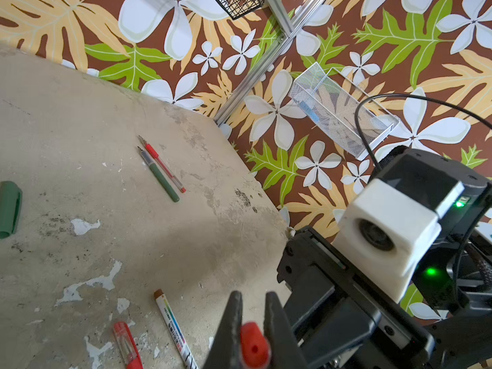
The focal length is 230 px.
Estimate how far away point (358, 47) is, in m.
0.68
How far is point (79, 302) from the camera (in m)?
0.22
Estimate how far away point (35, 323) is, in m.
0.19
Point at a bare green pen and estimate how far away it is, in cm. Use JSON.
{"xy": [159, 175], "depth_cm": 40.7}
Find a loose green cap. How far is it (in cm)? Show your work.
Pixel: (6, 209)
Endpoints: (0, 239), (13, 182)
Apparent size = √((13 − 0)² + (239 − 182)²) = 58 px
Real size ≈ 5.6 cm
Depth = focal length × real size ÷ apparent size = 230 × 5.6 ÷ 58 = 22.2 cm
